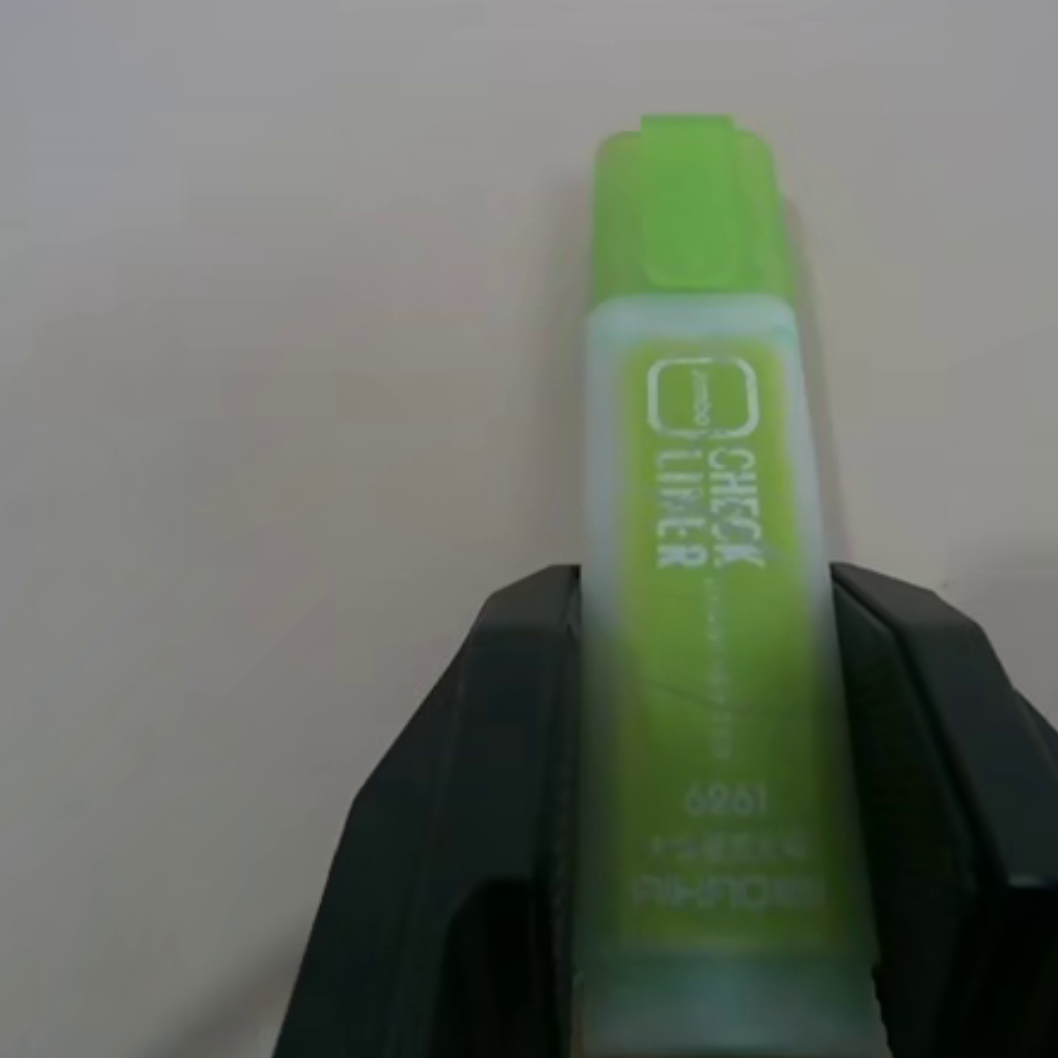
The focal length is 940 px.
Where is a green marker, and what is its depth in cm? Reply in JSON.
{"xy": [723, 901], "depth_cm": 7.6}
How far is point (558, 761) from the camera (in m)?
0.065
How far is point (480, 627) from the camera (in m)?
0.076
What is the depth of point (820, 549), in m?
0.092
